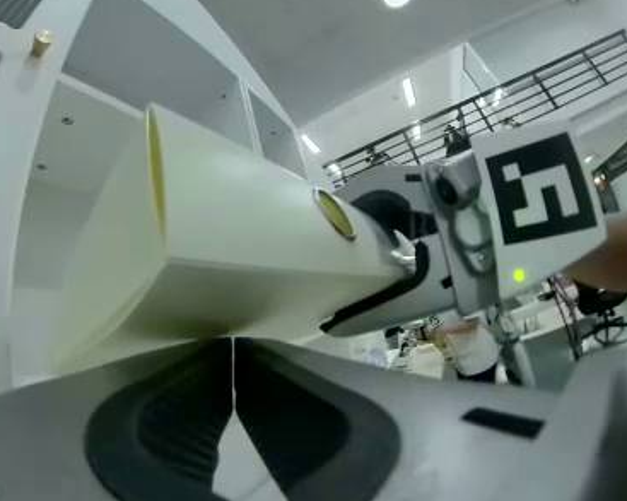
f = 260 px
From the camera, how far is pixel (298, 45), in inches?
137.6 in.
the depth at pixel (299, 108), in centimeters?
It's roughly 490.1 cm from the lens.
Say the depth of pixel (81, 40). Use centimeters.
It's 26.9 cm away.
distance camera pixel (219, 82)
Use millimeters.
I'd estimate 542 mm.
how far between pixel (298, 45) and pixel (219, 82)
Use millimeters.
4143 mm or so.
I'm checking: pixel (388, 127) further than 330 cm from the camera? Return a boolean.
True
